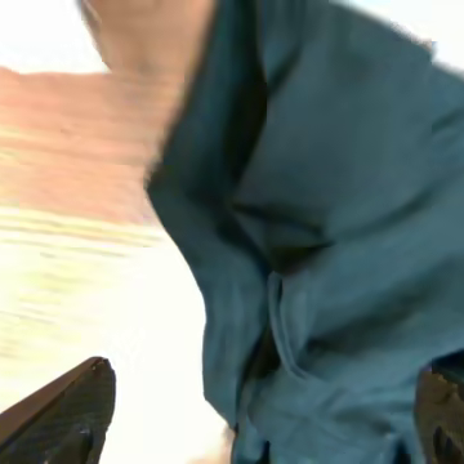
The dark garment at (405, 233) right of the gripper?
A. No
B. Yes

B

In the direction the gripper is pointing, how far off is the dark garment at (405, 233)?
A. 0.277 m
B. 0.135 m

B

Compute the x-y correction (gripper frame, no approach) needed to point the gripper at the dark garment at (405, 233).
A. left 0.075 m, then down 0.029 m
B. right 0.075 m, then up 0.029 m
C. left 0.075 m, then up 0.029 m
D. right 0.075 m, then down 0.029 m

D

